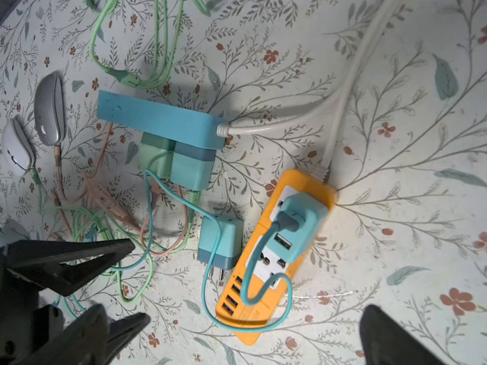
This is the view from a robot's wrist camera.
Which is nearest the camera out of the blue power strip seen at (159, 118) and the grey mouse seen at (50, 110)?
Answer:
the blue power strip
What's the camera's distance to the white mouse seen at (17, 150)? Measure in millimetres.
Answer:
447 millimetres
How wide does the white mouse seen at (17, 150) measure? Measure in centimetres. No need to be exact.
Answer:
5 centimetres
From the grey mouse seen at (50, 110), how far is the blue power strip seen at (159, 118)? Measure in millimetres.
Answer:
260 millimetres
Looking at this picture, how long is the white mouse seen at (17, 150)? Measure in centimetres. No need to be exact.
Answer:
10 centimetres
